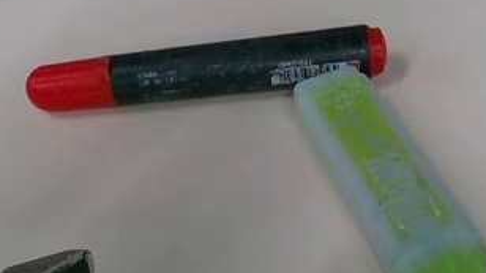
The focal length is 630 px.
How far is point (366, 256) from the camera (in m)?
0.179
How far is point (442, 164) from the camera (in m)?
0.194
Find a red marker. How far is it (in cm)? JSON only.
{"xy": [272, 62], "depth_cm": 21.3}
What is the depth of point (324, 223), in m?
0.188
